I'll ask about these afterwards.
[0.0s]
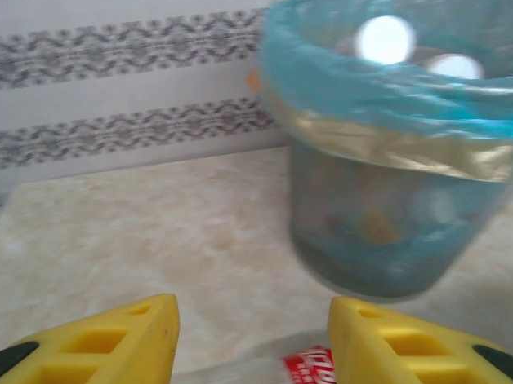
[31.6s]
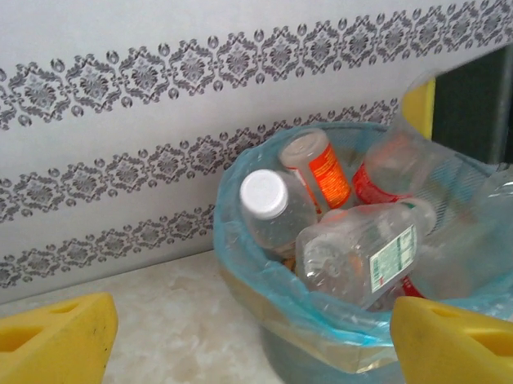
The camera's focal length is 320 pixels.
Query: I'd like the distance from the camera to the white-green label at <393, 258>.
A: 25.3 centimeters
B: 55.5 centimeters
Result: A
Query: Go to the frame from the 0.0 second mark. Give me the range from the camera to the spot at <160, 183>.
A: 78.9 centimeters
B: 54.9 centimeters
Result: B
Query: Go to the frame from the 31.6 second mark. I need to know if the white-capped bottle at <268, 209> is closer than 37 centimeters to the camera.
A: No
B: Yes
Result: B
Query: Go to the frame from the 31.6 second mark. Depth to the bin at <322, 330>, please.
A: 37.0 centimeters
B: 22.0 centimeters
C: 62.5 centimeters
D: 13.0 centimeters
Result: B
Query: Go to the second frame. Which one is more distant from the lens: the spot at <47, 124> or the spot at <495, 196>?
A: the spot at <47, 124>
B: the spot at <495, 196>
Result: A
